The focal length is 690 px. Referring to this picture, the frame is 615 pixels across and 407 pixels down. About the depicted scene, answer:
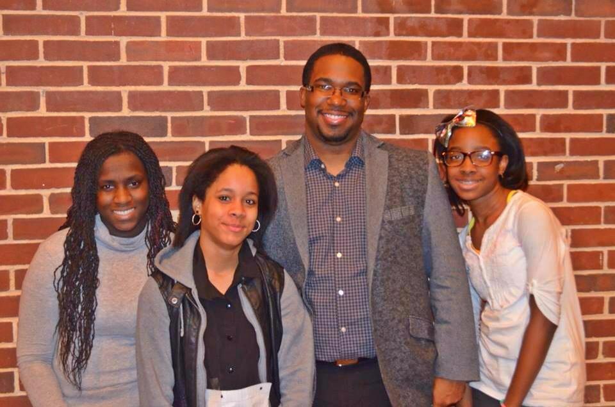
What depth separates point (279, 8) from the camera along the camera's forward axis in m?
2.70

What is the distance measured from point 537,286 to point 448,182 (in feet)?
1.67

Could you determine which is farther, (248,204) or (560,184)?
(560,184)

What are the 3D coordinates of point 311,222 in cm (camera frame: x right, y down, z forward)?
(1, 6, 231)

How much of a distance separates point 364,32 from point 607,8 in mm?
1040

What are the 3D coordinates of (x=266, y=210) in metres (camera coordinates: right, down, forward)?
(-0.14, 0.02, 2.30)

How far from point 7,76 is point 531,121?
2087 millimetres

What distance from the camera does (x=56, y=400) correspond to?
6.95ft

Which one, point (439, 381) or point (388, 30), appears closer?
point (439, 381)

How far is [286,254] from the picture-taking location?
231 centimetres

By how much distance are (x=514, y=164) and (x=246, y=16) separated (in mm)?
1168

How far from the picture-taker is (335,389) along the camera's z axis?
7.36 feet

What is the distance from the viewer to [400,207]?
7.50 feet

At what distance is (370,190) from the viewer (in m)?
2.31

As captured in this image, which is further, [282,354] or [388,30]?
[388,30]

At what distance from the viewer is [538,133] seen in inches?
113

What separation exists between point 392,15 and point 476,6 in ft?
1.16

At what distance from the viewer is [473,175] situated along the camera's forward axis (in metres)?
2.33

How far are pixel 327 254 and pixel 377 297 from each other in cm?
22

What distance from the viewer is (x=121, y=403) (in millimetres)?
2180

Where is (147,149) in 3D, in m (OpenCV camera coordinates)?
(-0.54, -0.18, 2.34)
